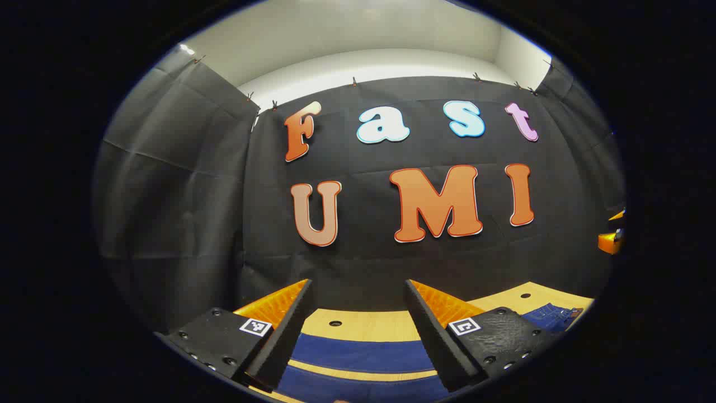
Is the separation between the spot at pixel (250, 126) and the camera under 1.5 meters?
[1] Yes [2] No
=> [1] Yes
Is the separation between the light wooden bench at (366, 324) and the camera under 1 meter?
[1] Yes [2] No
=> [1] Yes
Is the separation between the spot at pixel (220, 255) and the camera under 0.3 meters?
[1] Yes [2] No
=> [2] No
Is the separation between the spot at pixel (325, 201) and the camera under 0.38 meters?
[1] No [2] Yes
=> [1] No
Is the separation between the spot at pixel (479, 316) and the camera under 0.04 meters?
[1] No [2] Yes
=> [1] No
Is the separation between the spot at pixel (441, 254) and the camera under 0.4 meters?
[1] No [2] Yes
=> [1] No
